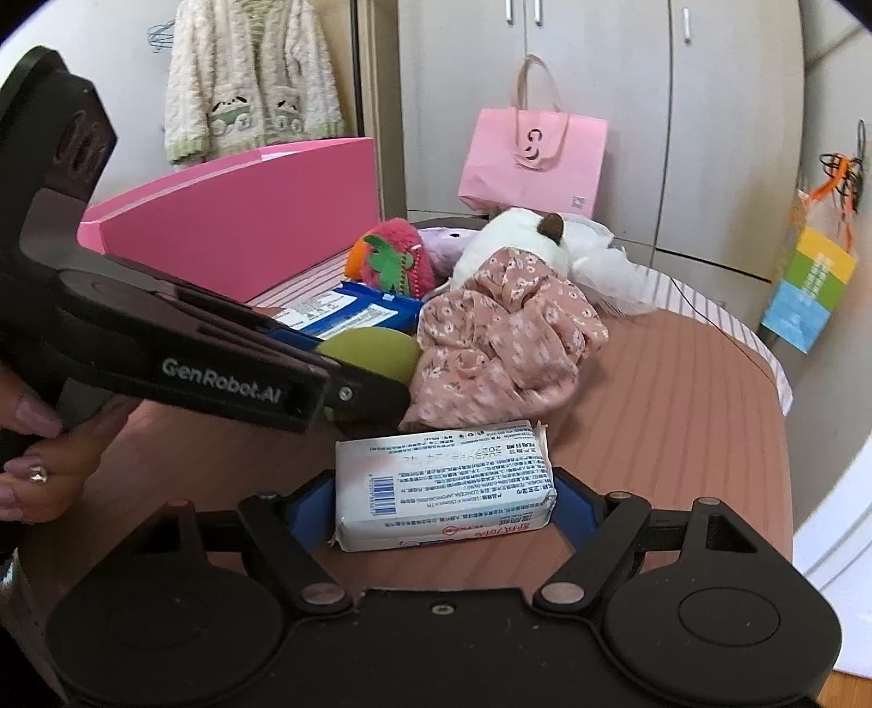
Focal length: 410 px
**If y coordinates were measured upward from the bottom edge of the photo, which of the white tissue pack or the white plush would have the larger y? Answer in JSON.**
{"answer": "the white plush"}

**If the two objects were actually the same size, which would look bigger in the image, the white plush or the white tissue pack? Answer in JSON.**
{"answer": "the white tissue pack"}

